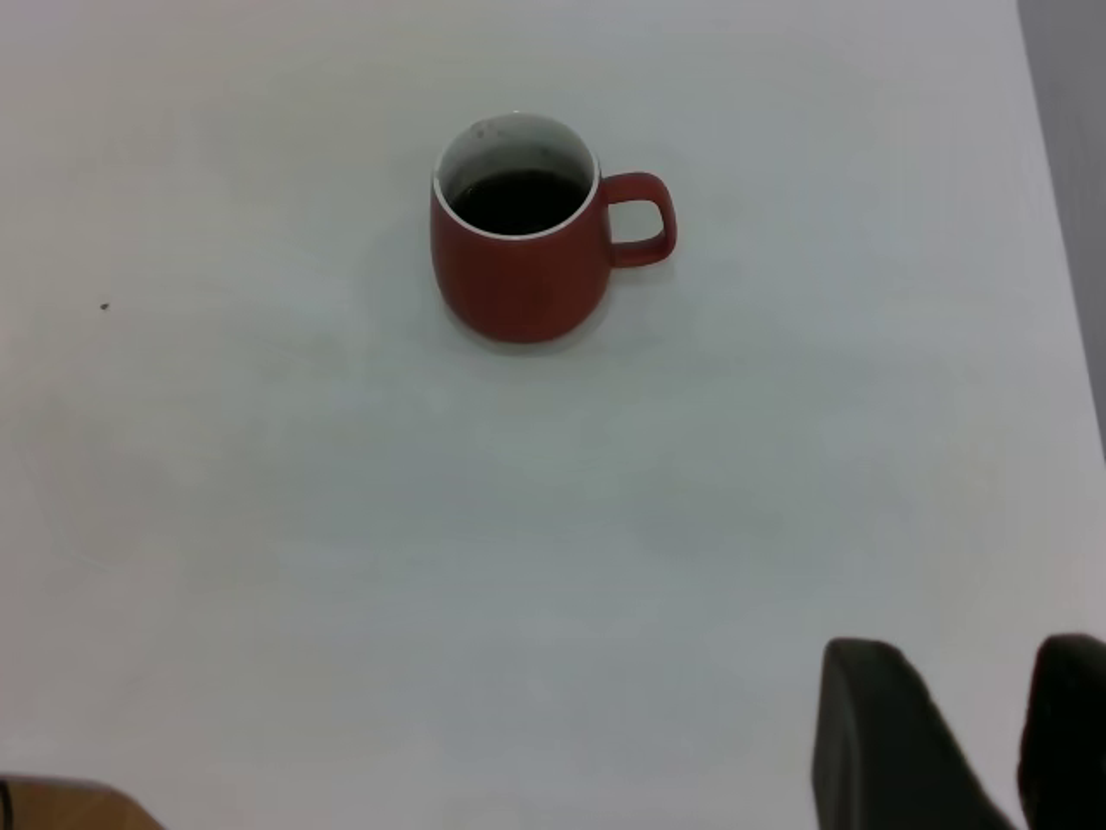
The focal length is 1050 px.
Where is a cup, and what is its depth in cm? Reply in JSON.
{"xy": [515, 286], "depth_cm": 51.4}
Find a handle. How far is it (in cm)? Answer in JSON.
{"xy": [631, 185], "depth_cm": 52.5}
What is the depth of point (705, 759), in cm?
47.3
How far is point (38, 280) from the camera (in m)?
0.591
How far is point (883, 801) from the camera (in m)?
0.090
